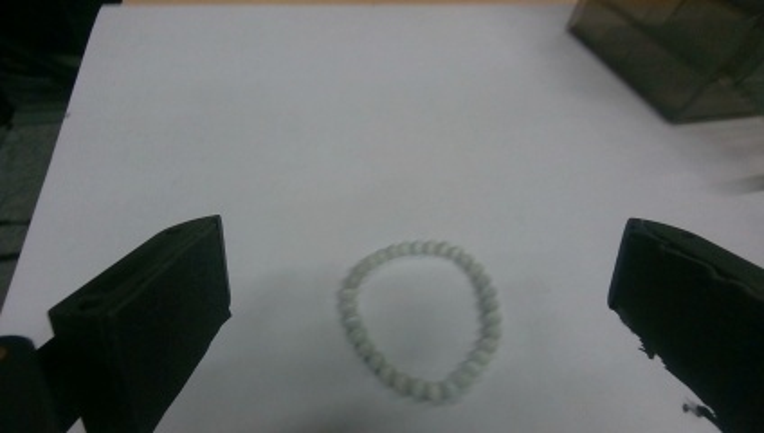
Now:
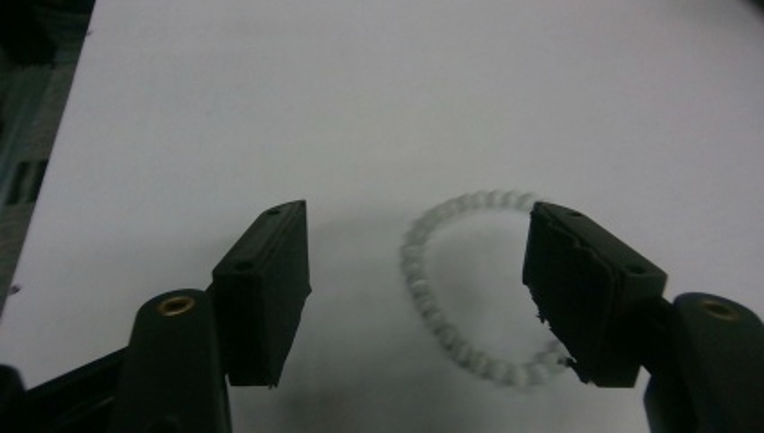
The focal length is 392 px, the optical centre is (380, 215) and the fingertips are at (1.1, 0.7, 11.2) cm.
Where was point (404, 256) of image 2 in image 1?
[340, 298]
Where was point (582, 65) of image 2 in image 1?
[492, 133]
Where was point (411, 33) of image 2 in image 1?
[349, 107]
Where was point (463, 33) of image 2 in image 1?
[393, 107]
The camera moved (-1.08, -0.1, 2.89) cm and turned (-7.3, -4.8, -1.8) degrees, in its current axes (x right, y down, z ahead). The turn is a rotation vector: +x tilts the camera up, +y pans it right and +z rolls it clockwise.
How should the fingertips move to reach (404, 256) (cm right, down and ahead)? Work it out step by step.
In image 1: (340, 298)
Lens distortion: small
Corrected for the turn = (340, 298) rotated by (7.3, 4.8, 1.8) degrees = (372, 246)
Parallax in x = 372 - 404 = -32 px
Pixels from centre = 372 - 380 = -8 px
Depth = (focal length × move right - pixels from centre × move ahead) / parallax = (392 × (-1.08) - (-8) × 2.89) / (-32) = (-423.36 - (-23.12)) / (-32) = -400.24 / (-32) = 12.5 cm
Right of the camera = (x - centre x) × depth / focal length = (404 - 380) × 12.5 / 392 = 0.8 cm
Down from the camera = (y - centre y) × depth / focal length = (256 - 215) × 12.5 / 392 = 1.3 cm
Offset = (right, down, depth) - fingertips = (0.8, 1.3, 12.5) - (1.1, 0.7, 11.2) = (-0.3, 0.6, 1.3) cm
Is that point where the fingertips would close? maybe
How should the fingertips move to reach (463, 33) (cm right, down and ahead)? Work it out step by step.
In image 1: (393, 107)
Lens distortion: small
Corrected for the turn = (393, 107) rotated by (7.3, 4.8, 1.8) degrees = (432, 51)
Parallax in x = 432 - 463 = -31 px
Pixels from centre = 432 - 380 = 52 px
Depth = (focal length × move right - pixels from centre × move ahead) / parallax = (392 × (-1.08) - 52 × 2.89) / (-31) = (-423.36 - 150.28) / (-31) = -573.64 / (-31) = 18.5 cm
Right of the camera = (x - centre x) × depth / focal length = (463 - 380) × 18.5 / 392 = 3.9 cm
Down from the camera = (y - centre y) × depth / focal length = (33 - 215) × 18.5 / 392 = -8.6 cm
Offset = (right, down, depth) - fingertips = (3.9, -8.6, 18.5) - (1.1, 0.7, 11.2) = (2.8, -9.3, 7.3) cm
Is that point where the fingertips would close? no
